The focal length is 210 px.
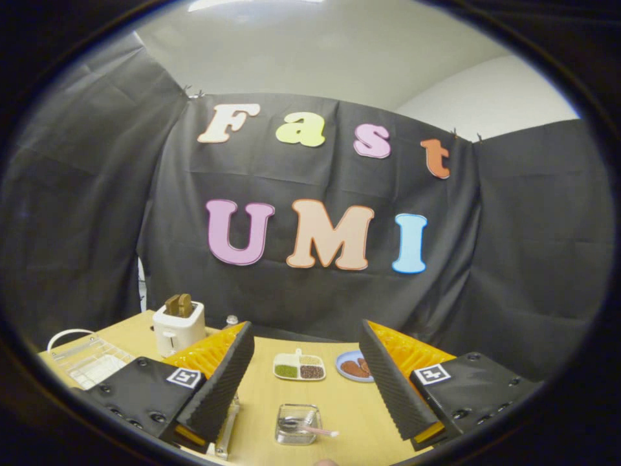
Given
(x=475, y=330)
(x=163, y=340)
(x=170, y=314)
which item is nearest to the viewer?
(x=163, y=340)

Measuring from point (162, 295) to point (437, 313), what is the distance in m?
1.355

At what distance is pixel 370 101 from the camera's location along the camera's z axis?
212.6cm

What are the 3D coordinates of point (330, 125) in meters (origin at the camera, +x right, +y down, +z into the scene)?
(0.104, -0.635, 0.955)

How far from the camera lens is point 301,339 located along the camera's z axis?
31.73 inches

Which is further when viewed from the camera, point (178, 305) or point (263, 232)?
point (263, 232)

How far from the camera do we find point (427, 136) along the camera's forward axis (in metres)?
0.994

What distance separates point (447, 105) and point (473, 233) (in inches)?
60.66

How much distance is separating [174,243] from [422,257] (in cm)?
114.4

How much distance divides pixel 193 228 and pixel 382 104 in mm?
2749

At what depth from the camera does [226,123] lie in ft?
3.053

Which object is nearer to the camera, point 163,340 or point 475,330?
point 163,340

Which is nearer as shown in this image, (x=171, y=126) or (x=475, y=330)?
(x=475, y=330)

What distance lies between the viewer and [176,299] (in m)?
0.496

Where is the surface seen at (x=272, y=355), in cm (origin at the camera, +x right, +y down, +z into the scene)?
(-12.8, 46.1, 58.4)

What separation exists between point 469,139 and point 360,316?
1.564 meters

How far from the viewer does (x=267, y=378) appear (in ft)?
1.457

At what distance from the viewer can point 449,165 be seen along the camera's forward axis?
982 millimetres

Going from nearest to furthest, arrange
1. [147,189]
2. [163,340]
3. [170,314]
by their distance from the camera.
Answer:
[163,340], [170,314], [147,189]

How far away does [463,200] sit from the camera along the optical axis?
0.916m

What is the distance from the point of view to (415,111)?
5.945 ft

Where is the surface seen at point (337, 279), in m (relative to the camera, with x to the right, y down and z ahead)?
(0.114, 0.221, 0.851)

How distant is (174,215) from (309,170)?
671 mm
